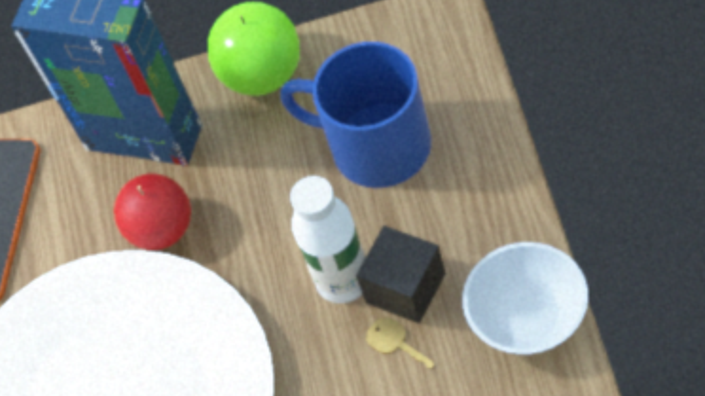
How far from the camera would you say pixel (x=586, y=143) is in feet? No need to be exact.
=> Around 7 ft
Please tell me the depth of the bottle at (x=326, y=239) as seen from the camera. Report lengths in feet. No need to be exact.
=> Around 4 ft
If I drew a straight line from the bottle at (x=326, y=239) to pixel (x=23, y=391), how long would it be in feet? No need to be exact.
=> Around 1 ft
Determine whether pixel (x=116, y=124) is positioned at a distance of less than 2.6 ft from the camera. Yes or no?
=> No
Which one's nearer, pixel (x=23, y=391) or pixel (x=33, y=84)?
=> Pixel (x=23, y=391)
